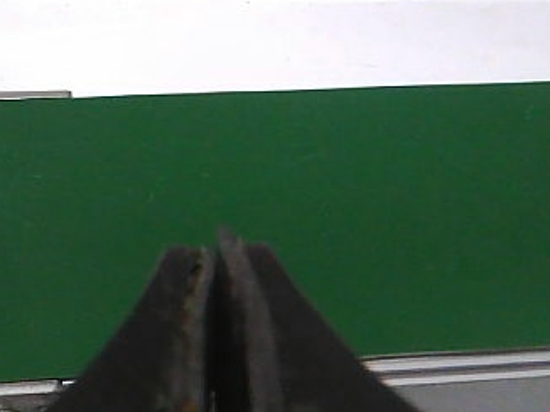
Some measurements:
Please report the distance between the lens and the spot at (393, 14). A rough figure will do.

58 cm

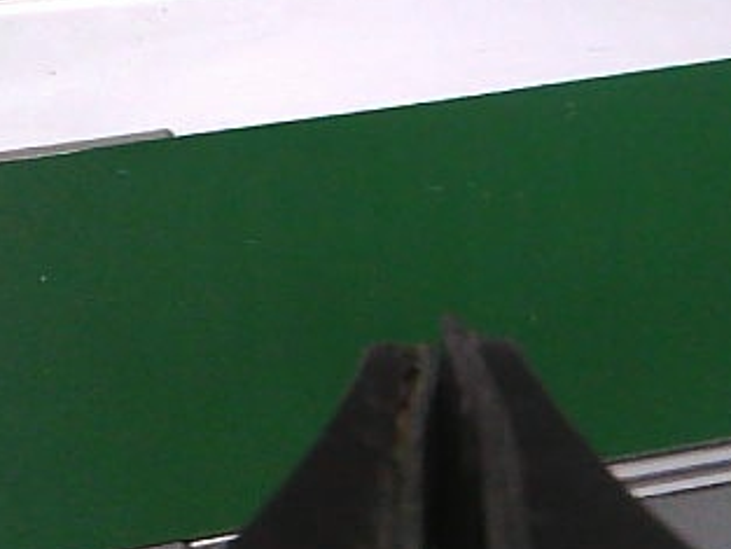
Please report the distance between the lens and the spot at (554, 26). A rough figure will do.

53 cm

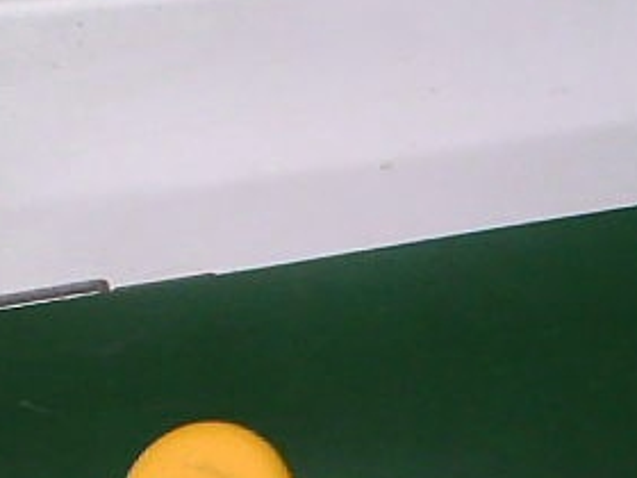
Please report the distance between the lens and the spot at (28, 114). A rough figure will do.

46 cm

